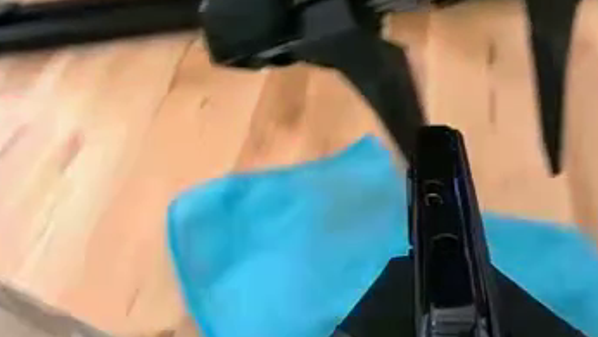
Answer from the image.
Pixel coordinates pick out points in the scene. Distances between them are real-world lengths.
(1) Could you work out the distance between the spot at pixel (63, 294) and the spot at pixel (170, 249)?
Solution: 7.0 centimeters
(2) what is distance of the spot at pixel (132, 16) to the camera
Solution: 61.7 centimeters
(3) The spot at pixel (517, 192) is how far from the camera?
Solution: 32.8 centimeters
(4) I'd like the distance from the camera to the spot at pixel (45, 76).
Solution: 59.9 centimeters
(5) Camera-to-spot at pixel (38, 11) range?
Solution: 68.1 centimeters
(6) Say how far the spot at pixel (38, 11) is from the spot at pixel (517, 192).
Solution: 57.8 centimeters
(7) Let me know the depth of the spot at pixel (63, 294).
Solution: 37.6 centimeters
